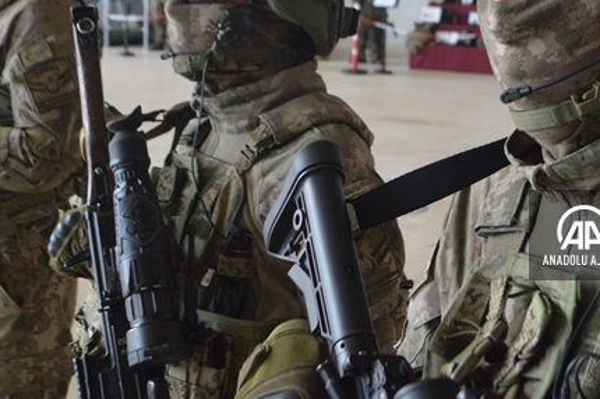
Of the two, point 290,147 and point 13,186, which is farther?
point 13,186

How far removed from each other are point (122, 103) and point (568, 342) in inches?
390

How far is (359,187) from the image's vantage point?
90.5 inches

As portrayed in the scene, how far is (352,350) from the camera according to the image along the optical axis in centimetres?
128

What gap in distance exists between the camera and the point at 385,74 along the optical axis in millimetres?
14804

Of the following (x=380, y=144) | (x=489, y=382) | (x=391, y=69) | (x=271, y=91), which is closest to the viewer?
(x=489, y=382)

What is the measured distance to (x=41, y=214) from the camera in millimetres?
3362

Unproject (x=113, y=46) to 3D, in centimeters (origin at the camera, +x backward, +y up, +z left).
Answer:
(-1786, 292, 350)

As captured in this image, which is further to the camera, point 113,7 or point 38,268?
point 113,7

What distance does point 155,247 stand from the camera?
209 centimetres

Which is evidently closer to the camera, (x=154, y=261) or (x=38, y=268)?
(x=154, y=261)

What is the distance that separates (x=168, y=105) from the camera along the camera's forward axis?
10.6m

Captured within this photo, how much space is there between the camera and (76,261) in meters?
2.39

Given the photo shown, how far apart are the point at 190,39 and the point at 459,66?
523 inches

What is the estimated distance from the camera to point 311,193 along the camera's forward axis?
4.65 feet

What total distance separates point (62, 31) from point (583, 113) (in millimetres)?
2264

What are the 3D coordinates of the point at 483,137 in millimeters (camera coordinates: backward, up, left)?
(-8933, 605, -1806)

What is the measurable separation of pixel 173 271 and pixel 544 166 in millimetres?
1002

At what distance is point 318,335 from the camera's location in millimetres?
1418

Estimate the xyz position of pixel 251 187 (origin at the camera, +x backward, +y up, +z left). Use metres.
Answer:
(-2.38, 0.03, 0.12)

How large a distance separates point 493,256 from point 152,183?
104 cm

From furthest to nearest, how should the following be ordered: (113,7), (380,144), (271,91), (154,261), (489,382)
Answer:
(113,7) → (380,144) → (271,91) → (154,261) → (489,382)

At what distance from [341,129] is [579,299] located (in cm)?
130
